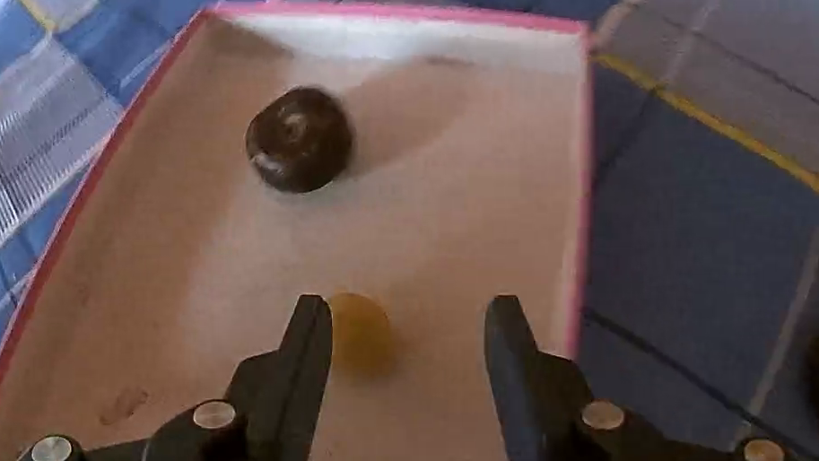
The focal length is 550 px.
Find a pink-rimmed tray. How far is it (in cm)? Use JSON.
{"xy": [576, 166], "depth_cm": 17.6}
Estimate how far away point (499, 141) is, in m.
0.21
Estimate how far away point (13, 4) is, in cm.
40.7
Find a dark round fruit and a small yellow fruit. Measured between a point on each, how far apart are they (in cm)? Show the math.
Dark round fruit: pixel (298, 151), depth ~ 19.8 cm
Small yellow fruit: pixel (364, 334), depth ~ 15.6 cm
Gap in the image plane ~ 6.1 cm
Depth gap = 19.8 - 15.6 = 4.2 cm
Total distance = sqrt(gap in the image plane**2 + depth gap**2) = sqrt(6.1**2 + 4.2**2) = 7.4 cm
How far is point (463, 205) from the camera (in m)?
0.20
